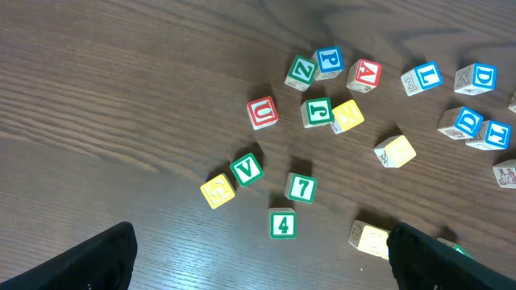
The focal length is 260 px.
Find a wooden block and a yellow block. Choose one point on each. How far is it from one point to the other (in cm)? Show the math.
Wooden block: at (476, 76), depth ≈ 32.6 cm
Yellow block: at (218, 189), depth ≈ 30.0 cm
Difference in the image plane ≈ 34.8 cm
Depth difference = 32.6 − 30.0 = 2.6 cm
Distance = √(difference in the image plane² + depth difference²) = √(34.8² + 2.6²) = 34.9 cm
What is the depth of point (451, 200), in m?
0.34
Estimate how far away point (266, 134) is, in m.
0.34
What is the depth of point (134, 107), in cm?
33.1
